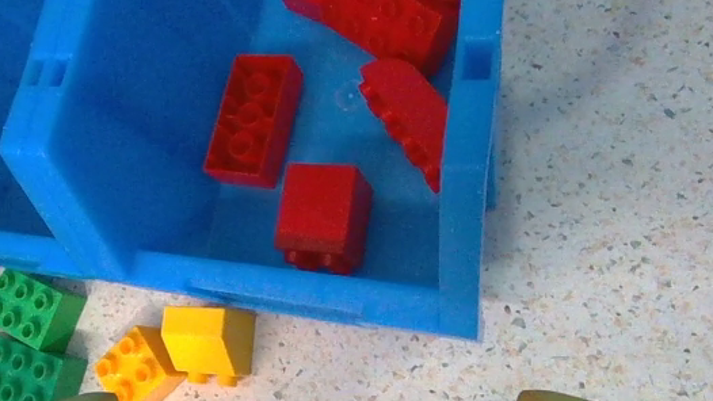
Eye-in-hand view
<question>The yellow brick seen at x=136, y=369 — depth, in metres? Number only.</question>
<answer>0.247</answer>
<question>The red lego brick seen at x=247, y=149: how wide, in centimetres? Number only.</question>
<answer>3.7</answer>
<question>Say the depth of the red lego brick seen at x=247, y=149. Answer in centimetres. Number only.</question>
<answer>26.2</answer>
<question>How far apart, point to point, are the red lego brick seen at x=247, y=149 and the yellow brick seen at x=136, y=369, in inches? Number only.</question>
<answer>4.6</answer>
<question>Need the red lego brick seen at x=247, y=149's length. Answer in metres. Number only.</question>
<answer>0.066</answer>
